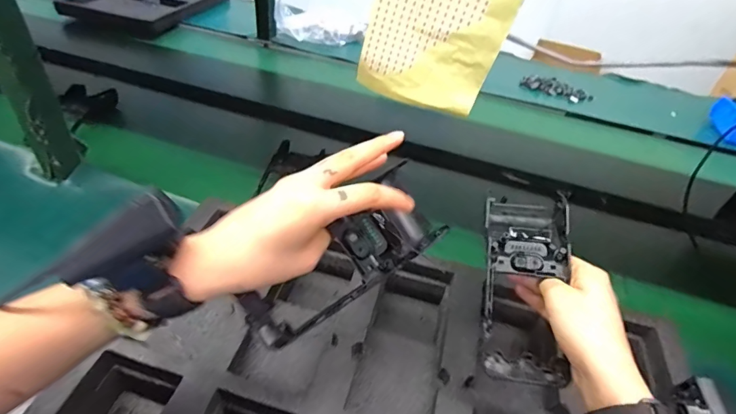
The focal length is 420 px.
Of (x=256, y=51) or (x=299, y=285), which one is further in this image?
(x=256, y=51)

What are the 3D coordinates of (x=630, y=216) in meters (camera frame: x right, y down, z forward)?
(0.483, 0.018, 0.779)

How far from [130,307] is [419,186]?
59.6cm

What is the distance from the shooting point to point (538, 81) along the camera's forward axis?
1.13 metres

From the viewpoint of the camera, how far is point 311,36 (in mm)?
1147

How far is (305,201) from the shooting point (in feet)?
0.96

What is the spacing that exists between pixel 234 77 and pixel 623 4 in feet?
5.82

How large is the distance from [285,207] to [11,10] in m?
0.51

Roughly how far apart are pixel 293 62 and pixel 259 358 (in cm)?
98.3

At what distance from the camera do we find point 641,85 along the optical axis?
124.2 cm

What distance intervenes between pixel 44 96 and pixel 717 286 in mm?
1068

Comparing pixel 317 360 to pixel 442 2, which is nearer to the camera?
pixel 442 2

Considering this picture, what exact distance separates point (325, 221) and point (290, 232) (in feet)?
0.08

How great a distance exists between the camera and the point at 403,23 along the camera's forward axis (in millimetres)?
399

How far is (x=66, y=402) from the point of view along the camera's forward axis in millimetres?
375

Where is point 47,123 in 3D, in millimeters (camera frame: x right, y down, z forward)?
(-459, -120, 606)

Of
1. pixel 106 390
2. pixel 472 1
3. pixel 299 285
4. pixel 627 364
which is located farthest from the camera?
pixel 299 285

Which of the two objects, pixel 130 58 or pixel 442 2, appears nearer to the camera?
pixel 442 2

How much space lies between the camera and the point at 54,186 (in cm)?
66.9

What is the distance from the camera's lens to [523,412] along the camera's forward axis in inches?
16.66

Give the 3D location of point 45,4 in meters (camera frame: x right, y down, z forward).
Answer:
(-0.875, -0.549, 1.147)

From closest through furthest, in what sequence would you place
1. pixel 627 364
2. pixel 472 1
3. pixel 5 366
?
pixel 5 366, pixel 627 364, pixel 472 1

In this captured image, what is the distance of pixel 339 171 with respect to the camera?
0.31m
